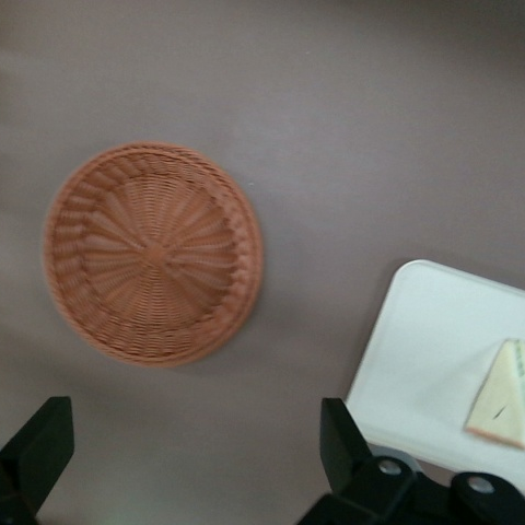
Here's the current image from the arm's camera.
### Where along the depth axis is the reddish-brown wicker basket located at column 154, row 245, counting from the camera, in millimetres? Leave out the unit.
587

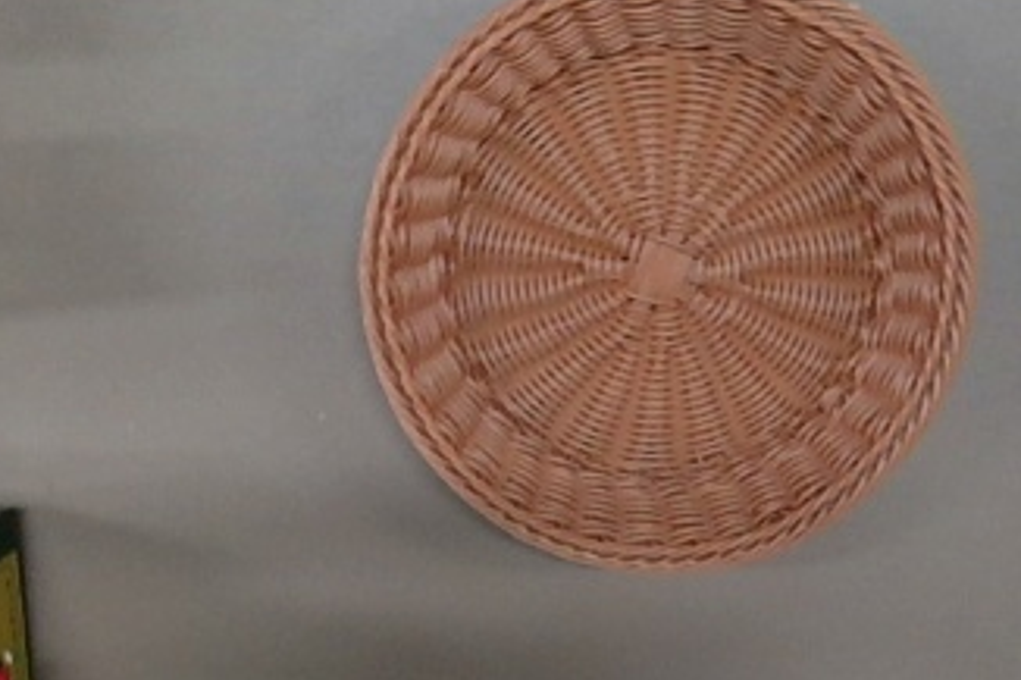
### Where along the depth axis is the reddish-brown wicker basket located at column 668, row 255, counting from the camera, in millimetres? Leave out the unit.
620

